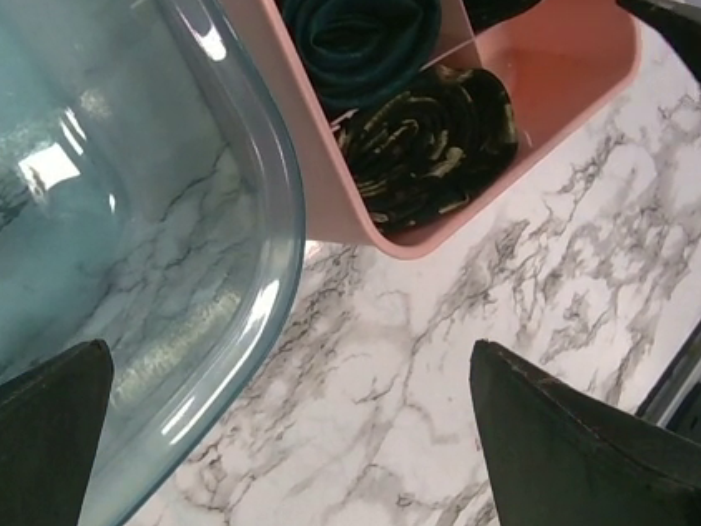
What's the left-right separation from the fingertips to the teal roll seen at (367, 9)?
1.1 in to the right
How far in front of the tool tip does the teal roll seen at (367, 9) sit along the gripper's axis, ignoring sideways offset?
6.8 in
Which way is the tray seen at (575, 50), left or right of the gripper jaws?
right
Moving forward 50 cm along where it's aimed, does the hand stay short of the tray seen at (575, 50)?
no
